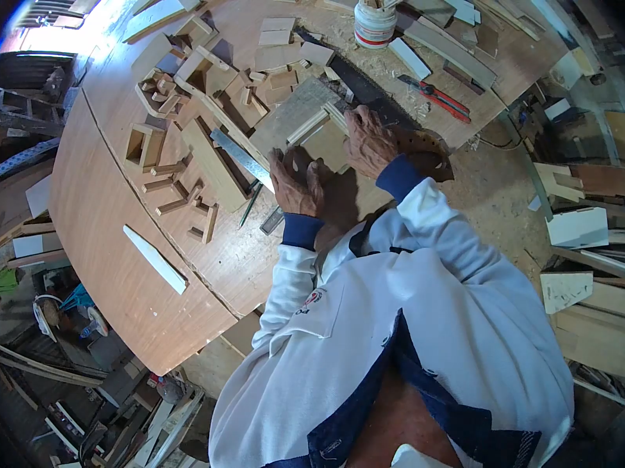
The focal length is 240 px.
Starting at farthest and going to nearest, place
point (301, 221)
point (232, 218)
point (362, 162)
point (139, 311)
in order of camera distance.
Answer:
point (139, 311) > point (232, 218) > point (301, 221) > point (362, 162)

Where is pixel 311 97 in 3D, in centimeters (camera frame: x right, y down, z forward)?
(-0.3, -26.0, 40.4)

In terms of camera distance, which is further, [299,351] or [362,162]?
[362,162]

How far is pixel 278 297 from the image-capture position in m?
0.39

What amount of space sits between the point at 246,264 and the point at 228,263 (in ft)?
0.17

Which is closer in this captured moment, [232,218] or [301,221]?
[301,221]

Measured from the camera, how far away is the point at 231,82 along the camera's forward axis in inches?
17.76

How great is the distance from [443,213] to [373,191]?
19.3cm

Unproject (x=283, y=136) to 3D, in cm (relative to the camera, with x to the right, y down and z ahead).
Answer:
(-5.6, -18.8, 43.3)

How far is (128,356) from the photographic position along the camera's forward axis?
1.51 m

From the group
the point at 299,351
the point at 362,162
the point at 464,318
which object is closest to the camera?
the point at 464,318

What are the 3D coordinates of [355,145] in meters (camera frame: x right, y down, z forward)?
(0.066, -0.139, 0.353)

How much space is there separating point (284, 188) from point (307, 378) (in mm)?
291

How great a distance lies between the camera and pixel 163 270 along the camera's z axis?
0.62m

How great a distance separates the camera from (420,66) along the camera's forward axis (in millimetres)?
358

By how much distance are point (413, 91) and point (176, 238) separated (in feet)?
2.26

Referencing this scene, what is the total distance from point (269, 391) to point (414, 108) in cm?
52.7

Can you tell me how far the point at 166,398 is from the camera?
1.88m

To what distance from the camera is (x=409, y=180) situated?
0.33 m

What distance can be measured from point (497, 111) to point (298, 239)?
0.53m

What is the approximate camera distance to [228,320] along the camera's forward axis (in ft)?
2.09

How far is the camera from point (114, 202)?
0.61 metres

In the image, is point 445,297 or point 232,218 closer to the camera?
point 445,297
